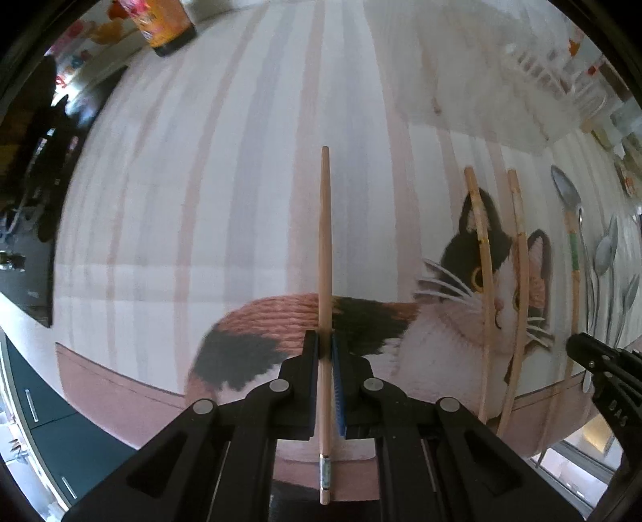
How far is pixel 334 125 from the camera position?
147 millimetres

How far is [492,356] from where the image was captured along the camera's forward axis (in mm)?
128

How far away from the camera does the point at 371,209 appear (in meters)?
0.140

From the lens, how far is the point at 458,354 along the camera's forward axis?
0.129 m

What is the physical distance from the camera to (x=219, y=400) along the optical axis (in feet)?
0.438

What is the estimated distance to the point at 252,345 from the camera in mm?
136

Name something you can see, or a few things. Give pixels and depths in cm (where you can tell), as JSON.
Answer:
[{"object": "dark stove", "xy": [25, 181]}, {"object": "plain wooden chopstick", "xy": [325, 249], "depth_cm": 13.1}, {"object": "cat-print mat", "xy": [441, 297], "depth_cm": 13.3}, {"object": "orange-labelled sauce bottle", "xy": [163, 25]}]

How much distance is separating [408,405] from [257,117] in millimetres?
192

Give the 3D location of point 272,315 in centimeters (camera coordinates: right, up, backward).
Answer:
(-2.9, -2.4, -13.7)

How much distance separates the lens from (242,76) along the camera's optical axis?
0.157 m

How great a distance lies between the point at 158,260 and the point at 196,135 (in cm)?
10.1

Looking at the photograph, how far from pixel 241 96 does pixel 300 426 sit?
0.219 metres

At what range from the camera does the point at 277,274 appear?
0.457ft

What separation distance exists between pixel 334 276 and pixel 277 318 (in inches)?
1.57

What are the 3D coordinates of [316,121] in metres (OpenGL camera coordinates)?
(-0.005, 0.105, -0.148)

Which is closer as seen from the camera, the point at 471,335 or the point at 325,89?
the point at 471,335
